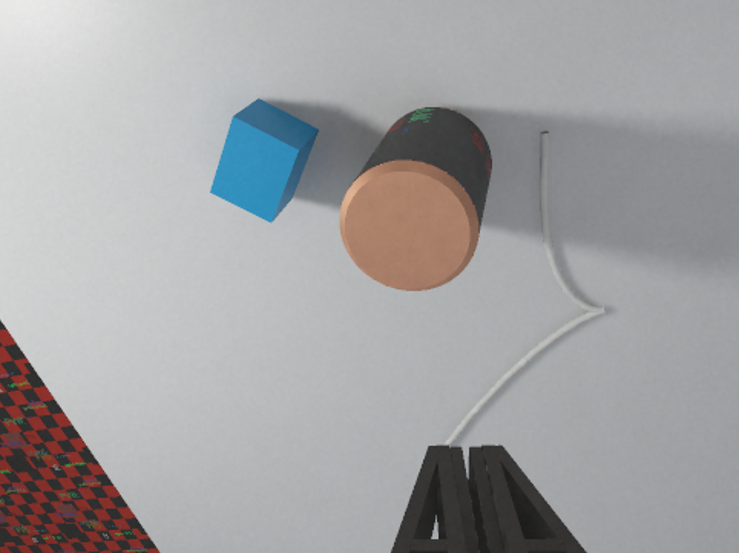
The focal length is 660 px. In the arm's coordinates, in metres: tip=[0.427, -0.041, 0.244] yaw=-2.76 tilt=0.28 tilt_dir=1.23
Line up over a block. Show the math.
Block: at (262, 160)
Where the gripper would land: (522, 56)
Gap right in the image ≈ -0.152 m
Gap up in the image ≈ -0.053 m
Image right, in the arm's axes = (cos(yaw), sin(yaw)) = (cos(-2.76), sin(-2.76)) = (-0.928, -0.372)
Image up, in the arm's axes = (-sin(yaw), cos(yaw)) = (0.372, -0.928)
Move = gap right × image right + gap up × image up = -0.152 × (-0.928, -0.372) + (-0.053) × (0.372, -0.928) = (0.121, 0.106) m
Target = tip + move = (0.427, -0.041) + (0.121, 0.106) = (0.548, 0.065) m
Distance to move = √(0.121² + 0.106²) = 0.161 m
Lined up before moving (within 0.02 m)? 0.161 ≥ 0.02, so no
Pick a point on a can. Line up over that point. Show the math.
Can: at (419, 201)
Where the gripper would land: (522, 56)
Gap right in the image ≈ -0.043 m
Gap up in the image ≈ -0.048 m
Image right, in the arm's axes = (cos(yaw), sin(yaw)) = (cos(-2.76), sin(-2.76)) = (-0.928, -0.372)
Image up, in the arm's axes = (-sin(yaw), cos(yaw)) = (0.372, -0.928)
Move = gap right × image right + gap up × image up = -0.043 × (-0.928, -0.372) + (-0.048) × (0.372, -0.928) = (0.022, 0.061) m
Target = tip + move = (0.427, -0.041) + (0.022, 0.061) = (0.449, 0.020) m
Distance to move = √(0.022² + 0.061²) = 0.065 m
Lined up before moving (within 0.02 m)? 0.065 ≥ 0.02, so no
